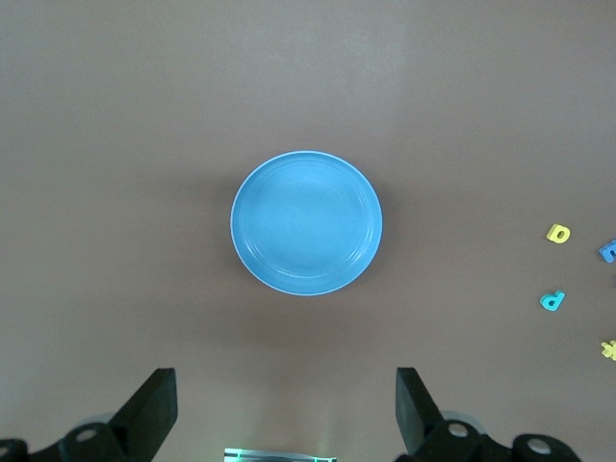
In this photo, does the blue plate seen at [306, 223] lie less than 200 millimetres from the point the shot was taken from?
no
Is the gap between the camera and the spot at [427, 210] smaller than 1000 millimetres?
yes
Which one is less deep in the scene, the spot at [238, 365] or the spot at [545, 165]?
Closer: the spot at [545, 165]
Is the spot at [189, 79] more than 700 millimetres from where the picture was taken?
no
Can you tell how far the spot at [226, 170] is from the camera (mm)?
I'd say 487 millimetres.
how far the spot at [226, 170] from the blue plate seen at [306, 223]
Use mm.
Looks like 126 millimetres.
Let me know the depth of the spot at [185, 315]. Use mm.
Maybe 552 millimetres.
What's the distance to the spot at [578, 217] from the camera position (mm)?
Maybe 513 millimetres.
